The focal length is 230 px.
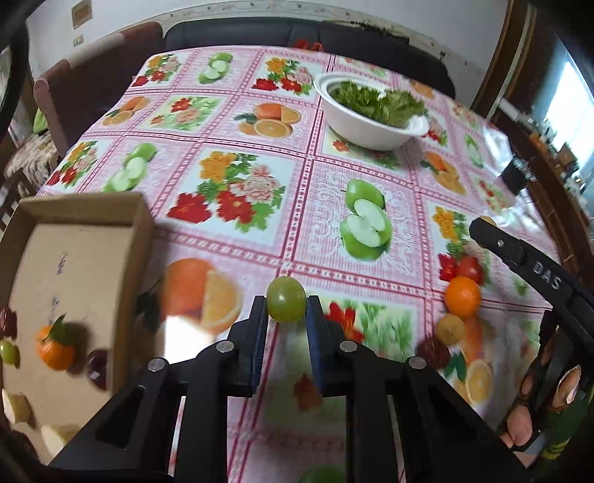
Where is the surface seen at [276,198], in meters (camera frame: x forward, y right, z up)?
(0.194, -0.008, 0.039)

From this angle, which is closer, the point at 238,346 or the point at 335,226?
the point at 238,346

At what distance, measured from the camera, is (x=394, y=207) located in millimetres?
203

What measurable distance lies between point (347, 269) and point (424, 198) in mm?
135

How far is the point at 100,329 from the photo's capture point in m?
0.116

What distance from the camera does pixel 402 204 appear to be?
0.207 m

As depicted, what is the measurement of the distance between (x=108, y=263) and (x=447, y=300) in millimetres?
272

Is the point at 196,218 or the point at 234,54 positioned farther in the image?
the point at 234,54

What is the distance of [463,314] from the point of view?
13.1 cm

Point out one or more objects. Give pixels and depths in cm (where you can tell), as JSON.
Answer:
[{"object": "cardboard box", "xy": [144, 237], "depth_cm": 14.4}, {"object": "leafy tangerine", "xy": [55, 351]}, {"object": "fruit-print tablecloth", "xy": [229, 193], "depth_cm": 19.3}, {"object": "green grape-like fruit", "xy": [287, 299], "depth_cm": 11.2}]

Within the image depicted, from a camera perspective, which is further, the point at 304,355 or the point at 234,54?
the point at 234,54

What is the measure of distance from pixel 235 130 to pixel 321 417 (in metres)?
0.283

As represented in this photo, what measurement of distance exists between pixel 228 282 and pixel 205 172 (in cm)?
11.4

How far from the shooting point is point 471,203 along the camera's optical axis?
0.226 meters

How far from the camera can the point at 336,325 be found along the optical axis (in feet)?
0.302

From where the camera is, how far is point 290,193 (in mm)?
198

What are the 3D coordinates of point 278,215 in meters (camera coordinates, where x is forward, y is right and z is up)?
(0.186, -0.006, 0.023)

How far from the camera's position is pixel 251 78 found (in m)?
0.290
